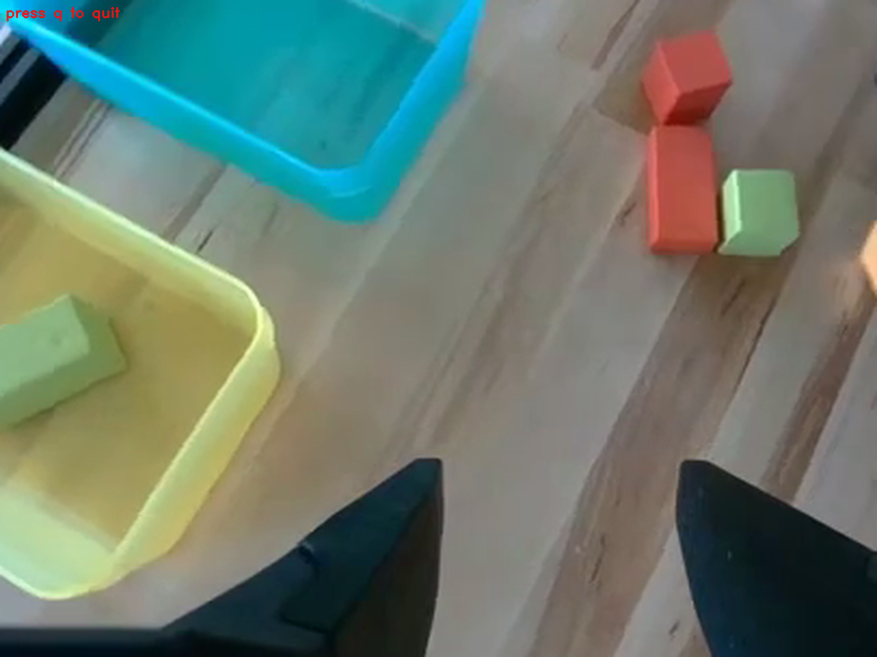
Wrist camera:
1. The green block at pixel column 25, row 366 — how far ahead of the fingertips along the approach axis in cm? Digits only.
16.8
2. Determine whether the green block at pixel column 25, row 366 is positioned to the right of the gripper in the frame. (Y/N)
N
